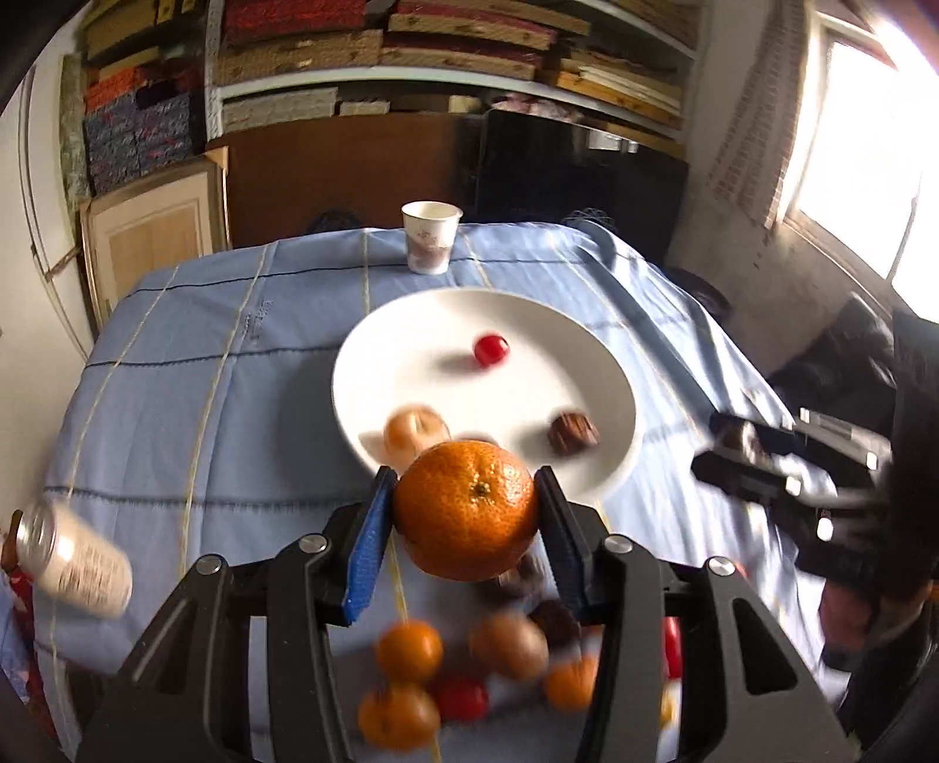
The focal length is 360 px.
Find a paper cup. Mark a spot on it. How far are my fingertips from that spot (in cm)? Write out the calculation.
Where the fingertips would meet: pixel (463, 481), depth ≈ 13.1 cm
Paper cup: pixel (432, 223), depth ≈ 39.5 cm
Forward = object depth - fingertip depth = 39.5 - 13.1 = 26.4 cm
Right of the fingertips ≈ -3.8 cm
Down from the fingertips ≈ -22.7 cm
Straight-line distance = √(forward² + right² + down²) = √(26.4² + (-3.8)² + (-22.7)²) = 35.0 cm
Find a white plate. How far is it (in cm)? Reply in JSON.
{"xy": [409, 353], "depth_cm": 32.8}
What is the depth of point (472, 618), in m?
0.189
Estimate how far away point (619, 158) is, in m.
1.078
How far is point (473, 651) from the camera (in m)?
0.154
